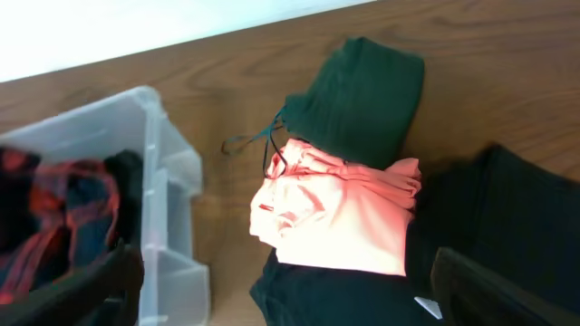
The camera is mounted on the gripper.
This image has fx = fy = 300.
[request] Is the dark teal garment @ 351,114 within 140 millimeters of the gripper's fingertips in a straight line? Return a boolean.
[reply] False
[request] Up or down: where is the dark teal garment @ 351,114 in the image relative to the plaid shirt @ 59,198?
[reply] Up.
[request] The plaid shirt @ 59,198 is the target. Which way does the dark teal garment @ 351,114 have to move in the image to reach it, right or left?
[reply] Left.
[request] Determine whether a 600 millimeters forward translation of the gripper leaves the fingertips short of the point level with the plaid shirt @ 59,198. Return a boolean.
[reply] False
